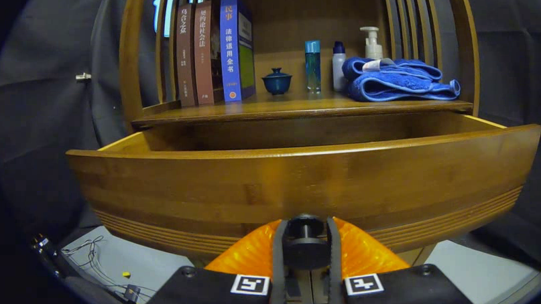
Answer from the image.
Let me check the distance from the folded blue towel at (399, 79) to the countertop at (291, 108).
In the real scene, the folded blue towel at (399, 79) and the countertop at (291, 108) are separated by 16 centimeters, point to point.
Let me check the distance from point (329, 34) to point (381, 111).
In the real scene, point (329, 34) and point (381, 111) are separated by 39 centimeters, point to point.
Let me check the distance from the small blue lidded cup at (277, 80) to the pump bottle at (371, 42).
In the real scene, the small blue lidded cup at (277, 80) and the pump bottle at (371, 42) are separated by 25 centimeters, point to point.
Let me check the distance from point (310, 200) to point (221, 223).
In the real scene, point (310, 200) and point (221, 223) are separated by 8 centimeters, point to point.
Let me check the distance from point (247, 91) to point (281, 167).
In the real scene, point (247, 91) and point (281, 167) are separated by 40 centimeters, point to point.
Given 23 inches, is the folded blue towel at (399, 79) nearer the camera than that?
Yes
